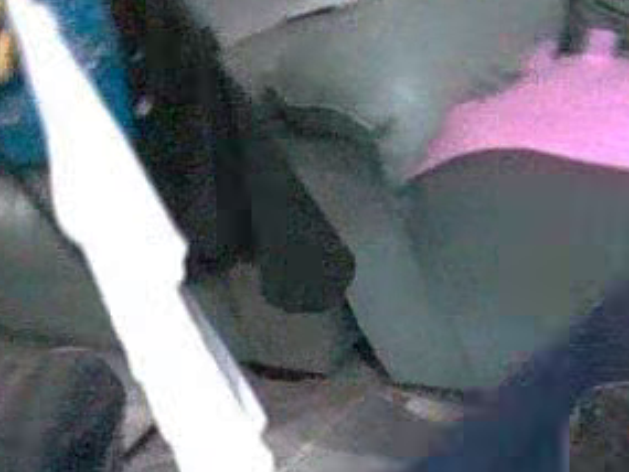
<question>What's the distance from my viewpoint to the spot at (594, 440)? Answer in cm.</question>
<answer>9.8 cm</answer>
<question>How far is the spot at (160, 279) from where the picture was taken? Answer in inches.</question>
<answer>35.9 in</answer>
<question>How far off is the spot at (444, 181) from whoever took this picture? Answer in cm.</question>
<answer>105.1 cm</answer>
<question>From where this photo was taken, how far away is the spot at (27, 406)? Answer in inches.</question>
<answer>3.1 in</answer>
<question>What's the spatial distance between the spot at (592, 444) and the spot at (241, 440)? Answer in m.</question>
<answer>0.954 m</answer>
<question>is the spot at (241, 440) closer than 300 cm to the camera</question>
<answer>yep</answer>
